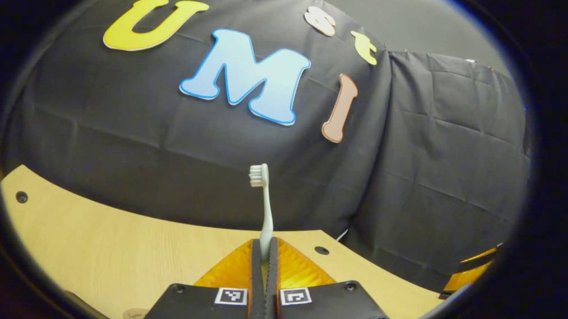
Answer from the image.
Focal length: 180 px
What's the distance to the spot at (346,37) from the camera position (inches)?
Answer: Somewhere near 27.3in.
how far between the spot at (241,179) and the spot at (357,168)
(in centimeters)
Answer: Somewhere around 58.0cm.
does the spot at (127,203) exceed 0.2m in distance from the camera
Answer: Yep.
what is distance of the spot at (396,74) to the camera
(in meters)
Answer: The camera is 0.789m from the spot at (396,74).
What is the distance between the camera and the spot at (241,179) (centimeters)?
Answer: Its depth is about 60.1cm.
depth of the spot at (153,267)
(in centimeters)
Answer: The camera is 21.5cm from the spot at (153,267).
